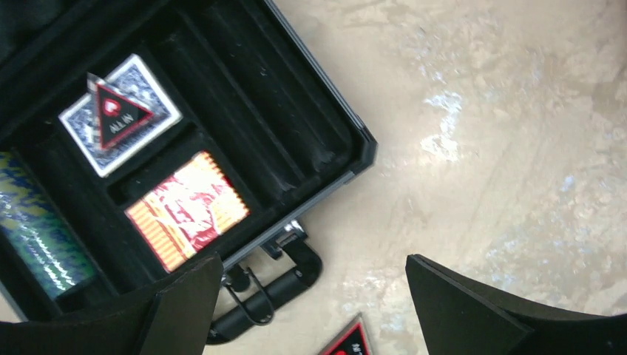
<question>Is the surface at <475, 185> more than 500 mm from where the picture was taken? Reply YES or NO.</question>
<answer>NO.</answer>
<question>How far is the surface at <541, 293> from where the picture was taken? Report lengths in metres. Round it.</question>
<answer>Around 0.28 m.</answer>
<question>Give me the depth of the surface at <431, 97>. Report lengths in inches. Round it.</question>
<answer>Around 11 in.</answer>
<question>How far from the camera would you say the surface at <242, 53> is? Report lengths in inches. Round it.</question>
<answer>Around 11 in.</answer>
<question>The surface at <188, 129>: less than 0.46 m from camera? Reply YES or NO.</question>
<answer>YES.</answer>
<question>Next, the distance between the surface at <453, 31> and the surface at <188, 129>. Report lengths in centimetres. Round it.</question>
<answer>Around 25 cm.</answer>
